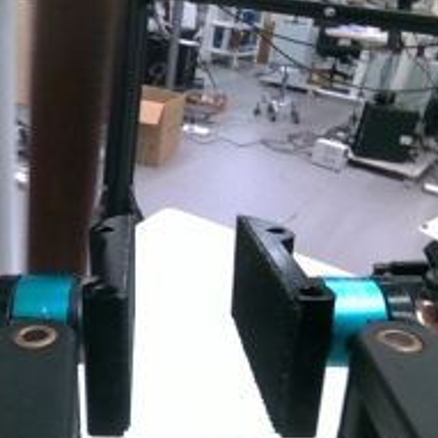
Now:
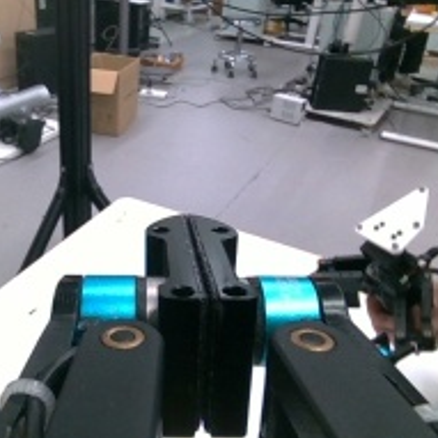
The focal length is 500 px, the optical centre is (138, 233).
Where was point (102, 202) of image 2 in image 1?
[139, 219]
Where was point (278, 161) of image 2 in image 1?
[317, 204]
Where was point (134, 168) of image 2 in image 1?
[172, 198]
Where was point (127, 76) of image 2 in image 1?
[172, 109]
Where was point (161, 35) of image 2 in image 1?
[206, 77]
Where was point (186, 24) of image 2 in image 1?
[231, 69]
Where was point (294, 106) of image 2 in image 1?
[336, 152]
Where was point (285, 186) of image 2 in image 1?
[323, 228]
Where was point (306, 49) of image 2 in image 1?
[349, 100]
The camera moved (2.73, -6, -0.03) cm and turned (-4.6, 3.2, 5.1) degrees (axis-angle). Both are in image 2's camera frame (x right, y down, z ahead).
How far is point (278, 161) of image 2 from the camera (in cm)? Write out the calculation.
In image 1: (317, 204)
Lens distortion: small
Without the rotation = (317, 204) rotated by (4.6, -3.2, -5.1) degrees = (283, 150)
Shift in y = 150 - 161 = -11 px
Pixels from centre = 150 - 233 = -83 px
Depth = (focal length * move down - pixels from centre * move ahead) / shift = (500 * (-6) - (-83) * (-0.03)) / (-11) = (-3000 - 2.49) / (-11) = -3002.49 / (-11) = 273.0 cm
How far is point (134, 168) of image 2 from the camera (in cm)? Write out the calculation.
In image 1: (172, 198)
Lens distortion: small
Without the rotation = (172, 198) rotated by (4.6, -3.2, -5.1) degrees = (139, 156)
Shift in y = 156 - 168 = -12 px
Pixels from centre = 156 - 233 = -77 px
Depth = (focal length * move down - pixels from centre * move ahead) / shift = (500 * (-6) - (-77) * (-0.03)) / (-12) = (-3000 - 2.31) / (-12) = -3002.31 / (-12) = 250.2 cm
